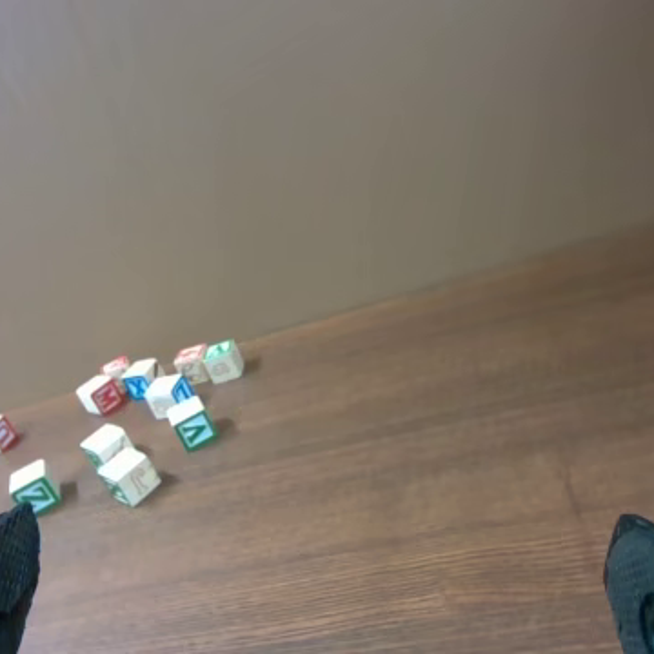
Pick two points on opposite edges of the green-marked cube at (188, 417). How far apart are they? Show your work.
Real size ≈ 3.9 cm
Opposite edges: (181, 403), (202, 443)
Size in the image = √((202 - 181)² + (443 - 403)²) = 45 px
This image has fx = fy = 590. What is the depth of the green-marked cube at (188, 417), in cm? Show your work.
Distance from the camera = focal length × real size / size in the image = 590 × 3.9 / 45 = 51.1 cm
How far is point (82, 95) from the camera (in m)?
0.568
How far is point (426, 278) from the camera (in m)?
0.638
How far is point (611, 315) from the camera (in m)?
0.474
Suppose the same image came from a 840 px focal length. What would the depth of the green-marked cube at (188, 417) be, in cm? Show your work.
Distance from the camera = focal length × real size / size in the image = 840 × 3.9 / 45 = 72.8 cm
